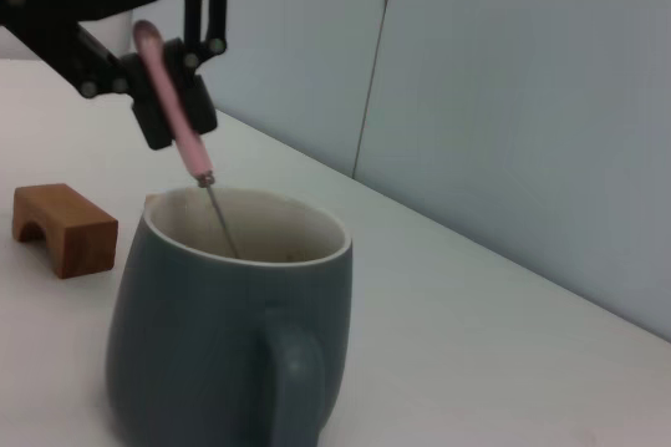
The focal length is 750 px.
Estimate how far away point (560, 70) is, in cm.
52.8
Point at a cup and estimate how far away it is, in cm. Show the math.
Location: (229, 328)
Endpoints: (114, 308), (348, 335)
Size in the image = √((348 - 114)² + (335 - 308)²) = 236 px
True size ≈ 8.8 cm
Distance = focal length × true size / size in the image = 750 × 8.8 / 236 = 28.0 cm
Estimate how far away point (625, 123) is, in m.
0.497
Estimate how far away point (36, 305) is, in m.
0.365
